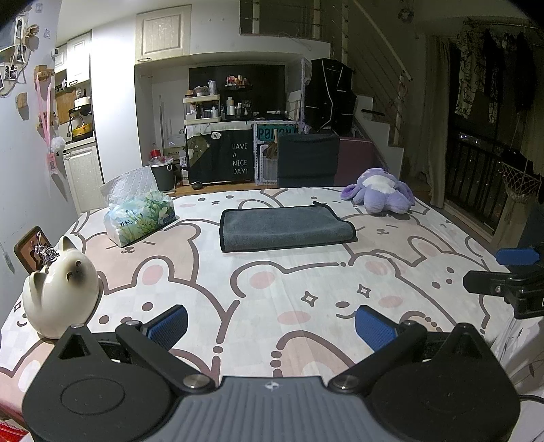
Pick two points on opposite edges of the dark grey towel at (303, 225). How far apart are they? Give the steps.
Real size ≈ 29.6 cm
Edges: (219, 232), (349, 222)
Size in the image = sqrt((349 - 219)^2 + (232 - 222)^2) = 130 px
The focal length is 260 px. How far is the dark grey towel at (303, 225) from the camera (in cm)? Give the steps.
Distance = focal length * real size / size in the image = 260 * 29.6 / 130 = 59.2 cm
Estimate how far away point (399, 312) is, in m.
0.376
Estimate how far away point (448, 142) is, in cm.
242.6
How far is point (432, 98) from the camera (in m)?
2.279
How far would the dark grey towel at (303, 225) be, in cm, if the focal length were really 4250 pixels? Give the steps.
Distance = focal length * real size / size in the image = 4250 * 29.6 / 130 = 967.7 cm
